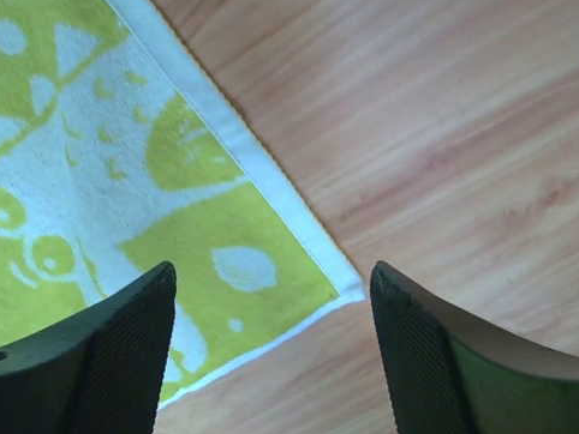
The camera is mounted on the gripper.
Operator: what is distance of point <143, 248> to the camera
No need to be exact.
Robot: Point <143, 248> sits about 10in away.
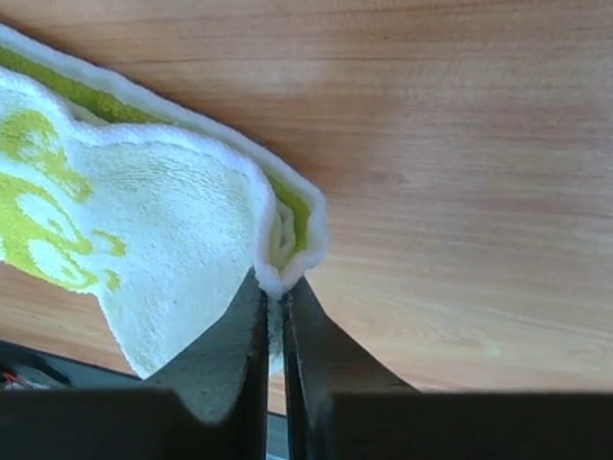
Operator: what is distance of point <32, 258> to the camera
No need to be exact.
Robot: Point <32, 258> sits about 9in away.
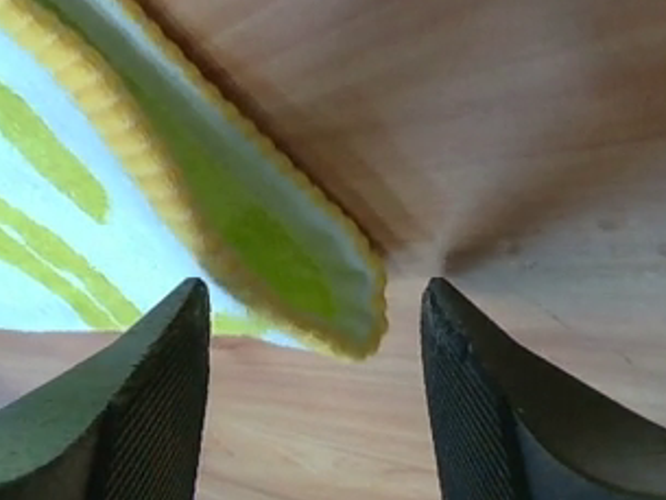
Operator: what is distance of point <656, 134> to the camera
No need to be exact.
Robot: Point <656, 134> sits about 4in away.
